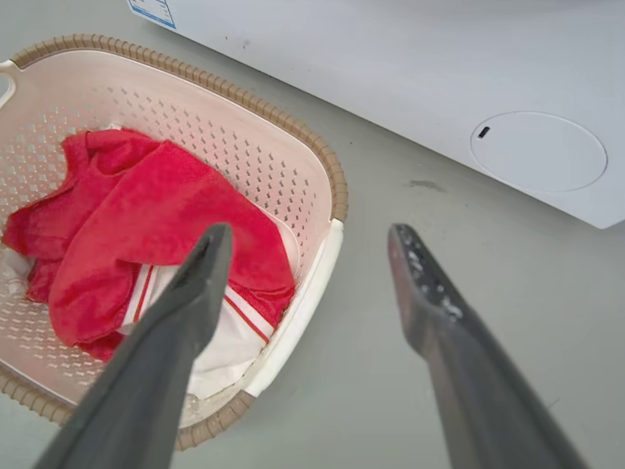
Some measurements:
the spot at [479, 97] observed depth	35.0 centimetres
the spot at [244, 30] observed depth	41.6 centimetres
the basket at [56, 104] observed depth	34.5 centimetres
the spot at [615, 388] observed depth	39.9 centimetres
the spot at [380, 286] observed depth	42.1 centimetres
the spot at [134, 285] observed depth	33.0 centimetres
